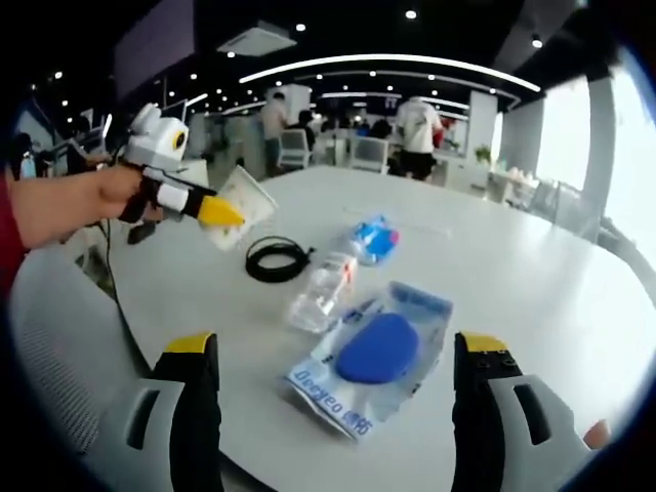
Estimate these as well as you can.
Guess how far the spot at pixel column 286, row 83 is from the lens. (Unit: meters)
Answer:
Roughly 4.505m
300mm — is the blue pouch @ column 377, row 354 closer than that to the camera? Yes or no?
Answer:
Yes
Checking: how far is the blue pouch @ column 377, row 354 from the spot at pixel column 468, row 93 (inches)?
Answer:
Roughly 240.3in
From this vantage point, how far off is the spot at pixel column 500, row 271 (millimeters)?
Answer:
Roughly 366mm
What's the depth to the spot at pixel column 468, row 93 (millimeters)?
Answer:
Roughly 3651mm
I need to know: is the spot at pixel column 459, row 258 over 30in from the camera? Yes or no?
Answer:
No
